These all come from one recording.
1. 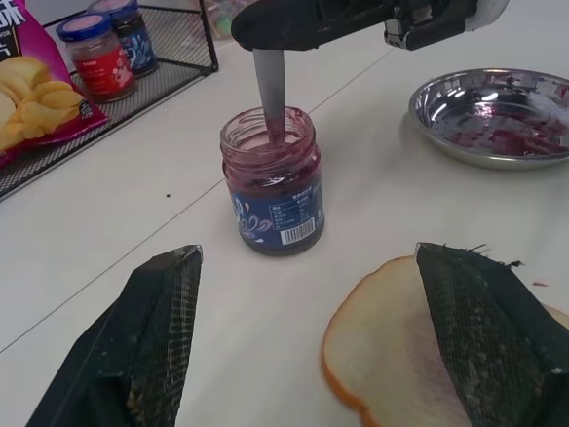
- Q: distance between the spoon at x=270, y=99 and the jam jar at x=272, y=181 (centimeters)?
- My estimate is 4.5 centimeters.
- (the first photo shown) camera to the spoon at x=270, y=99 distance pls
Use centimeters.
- Approximately 20.9 centimeters.
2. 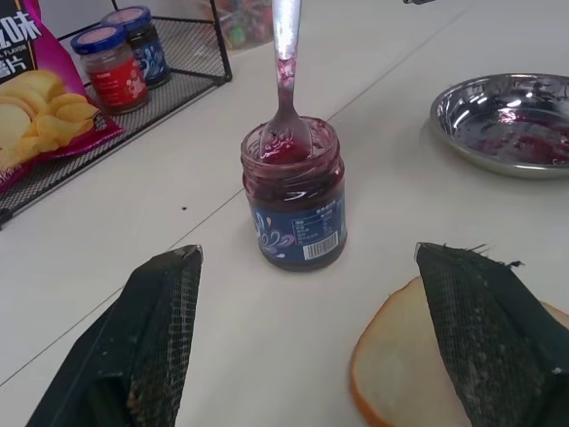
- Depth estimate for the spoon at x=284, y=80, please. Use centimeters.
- 19.6 centimeters from the camera.
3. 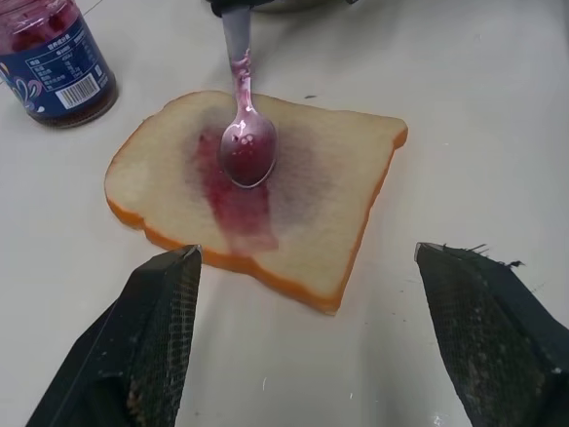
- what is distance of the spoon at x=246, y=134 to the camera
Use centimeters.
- Close to 17.6 centimeters.
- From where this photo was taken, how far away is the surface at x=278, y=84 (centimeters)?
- Its depth is about 24.0 centimeters.
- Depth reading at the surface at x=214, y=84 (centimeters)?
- It's roughly 24.7 centimeters from the lens.
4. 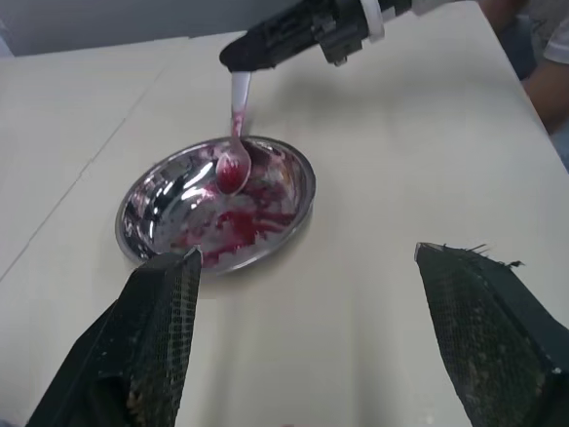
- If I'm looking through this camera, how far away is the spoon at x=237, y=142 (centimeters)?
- About 29.9 centimeters from the camera.
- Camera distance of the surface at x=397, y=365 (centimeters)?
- Roughly 18.5 centimeters.
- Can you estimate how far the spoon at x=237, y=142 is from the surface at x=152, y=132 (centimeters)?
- Close to 14.0 centimeters.
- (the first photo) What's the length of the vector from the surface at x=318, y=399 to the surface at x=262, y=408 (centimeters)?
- My estimate is 2.6 centimeters.
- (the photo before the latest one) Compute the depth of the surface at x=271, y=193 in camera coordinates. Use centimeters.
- Its depth is about 17.5 centimeters.
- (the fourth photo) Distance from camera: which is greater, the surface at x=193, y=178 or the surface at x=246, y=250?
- That's the surface at x=193, y=178.
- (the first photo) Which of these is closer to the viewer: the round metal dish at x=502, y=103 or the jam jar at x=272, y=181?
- The jam jar.
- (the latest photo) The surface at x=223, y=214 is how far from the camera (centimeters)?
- Somewhere near 27.9 centimeters.
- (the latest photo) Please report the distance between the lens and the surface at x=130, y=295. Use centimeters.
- Approximately 7.0 centimeters.
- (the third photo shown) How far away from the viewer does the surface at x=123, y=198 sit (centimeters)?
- 18.2 centimeters or so.
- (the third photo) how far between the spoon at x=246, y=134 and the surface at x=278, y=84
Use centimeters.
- roughly 7.9 centimeters
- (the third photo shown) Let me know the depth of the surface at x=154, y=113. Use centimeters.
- Roughly 23.7 centimeters from the viewpoint.
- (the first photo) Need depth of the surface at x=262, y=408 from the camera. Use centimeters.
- It's roughly 17.7 centimeters from the lens.
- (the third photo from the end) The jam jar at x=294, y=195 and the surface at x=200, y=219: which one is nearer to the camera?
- That would be the jam jar at x=294, y=195.
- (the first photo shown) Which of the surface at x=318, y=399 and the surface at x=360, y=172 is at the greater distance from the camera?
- The farther one is the surface at x=360, y=172.
